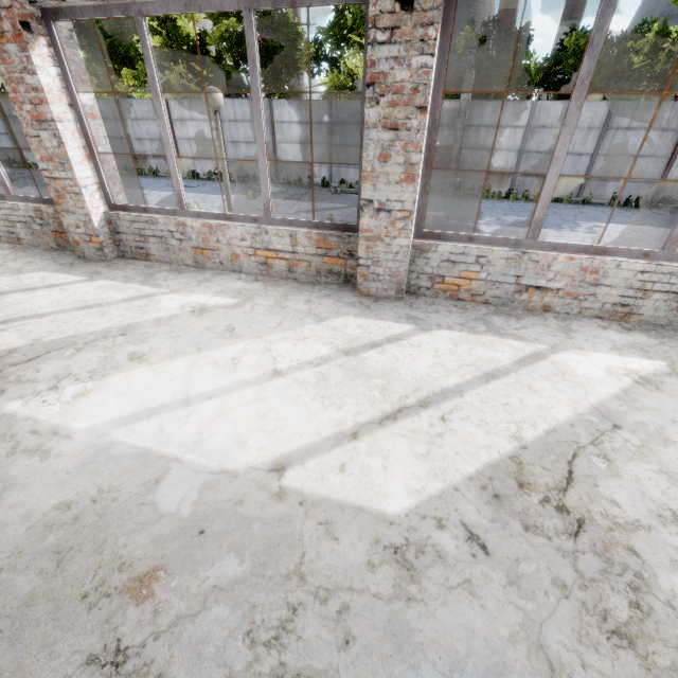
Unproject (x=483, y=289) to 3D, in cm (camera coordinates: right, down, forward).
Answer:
(175, -59, 409)

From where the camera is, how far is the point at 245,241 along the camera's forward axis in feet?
15.1

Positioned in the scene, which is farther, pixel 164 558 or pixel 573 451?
pixel 573 451

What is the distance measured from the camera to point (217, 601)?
1.61m

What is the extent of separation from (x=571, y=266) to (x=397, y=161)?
2.21 m

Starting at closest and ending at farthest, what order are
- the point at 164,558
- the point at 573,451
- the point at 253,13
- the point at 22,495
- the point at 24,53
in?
the point at 164,558 < the point at 22,495 < the point at 573,451 < the point at 253,13 < the point at 24,53

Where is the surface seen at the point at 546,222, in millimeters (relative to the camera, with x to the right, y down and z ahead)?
(7427, -4160, 12156)

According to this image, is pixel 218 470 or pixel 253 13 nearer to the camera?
pixel 218 470

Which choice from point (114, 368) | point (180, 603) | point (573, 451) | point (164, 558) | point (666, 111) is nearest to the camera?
point (180, 603)

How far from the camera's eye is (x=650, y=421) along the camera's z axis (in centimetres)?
261

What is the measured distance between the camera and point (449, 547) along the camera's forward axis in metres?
1.82

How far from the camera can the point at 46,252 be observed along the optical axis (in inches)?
218

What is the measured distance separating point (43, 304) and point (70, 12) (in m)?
3.30

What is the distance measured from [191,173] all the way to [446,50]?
64.2ft

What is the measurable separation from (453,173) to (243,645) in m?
17.3

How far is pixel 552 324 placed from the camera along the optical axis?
12.5 feet

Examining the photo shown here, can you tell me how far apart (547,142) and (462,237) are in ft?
49.5

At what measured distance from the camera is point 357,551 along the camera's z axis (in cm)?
180

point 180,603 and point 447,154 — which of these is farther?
point 447,154

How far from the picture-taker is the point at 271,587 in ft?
5.44

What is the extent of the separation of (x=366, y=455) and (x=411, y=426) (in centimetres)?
44

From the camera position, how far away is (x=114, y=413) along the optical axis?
2.60 meters

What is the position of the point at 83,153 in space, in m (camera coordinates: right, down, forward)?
(-3.46, -2.52, 4.59)
